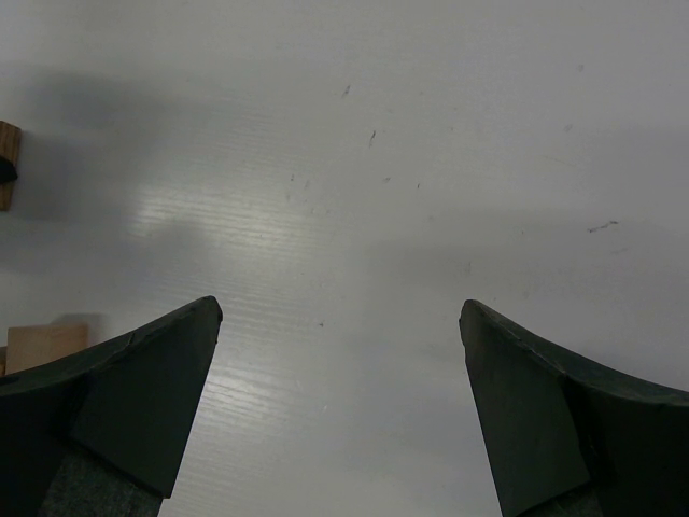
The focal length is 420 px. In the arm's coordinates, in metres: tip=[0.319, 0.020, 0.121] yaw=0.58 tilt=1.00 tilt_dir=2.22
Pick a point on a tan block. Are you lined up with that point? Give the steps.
Tan block: pixel (43, 345)
Going straight down, the gripper lands at: (366, 307)
Gap right in the image ≈ -0.191 m
Gap up in the image ≈ -0.023 m
Image right, in the arm's axes = (cos(yaw), sin(yaw)) = (cos(0.58), sin(0.58)) = (0.836, 0.548)
Image up, in the arm's axes = (-sin(yaw), cos(yaw)) = (-0.548, 0.836)
Move = gap right × image right + gap up × image up = -0.191 × (0.836, 0.548) + (-0.023) × (-0.548, 0.836) = (-0.147, -0.124) m
Target = tip + move = (0.319, 0.020) + (-0.147, -0.124) = (0.172, -0.104) m
Distance to move = √((-0.147)² + (-0.124)²) = 0.192 m
Lined up (within 0.02 m)? 0.192 ≥ 0.02, so no
